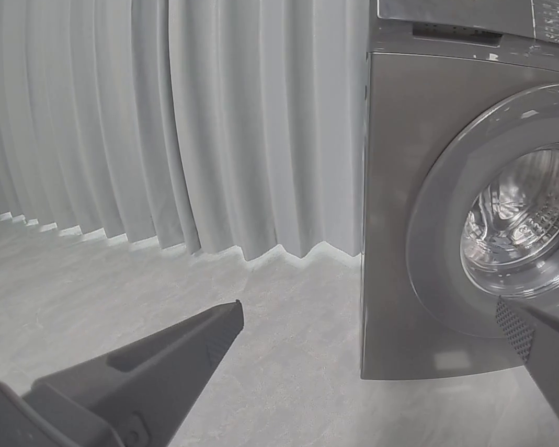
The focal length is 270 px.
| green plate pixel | Green plate not found. |
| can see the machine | Yes. |
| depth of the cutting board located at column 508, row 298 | No cutting board visible. |
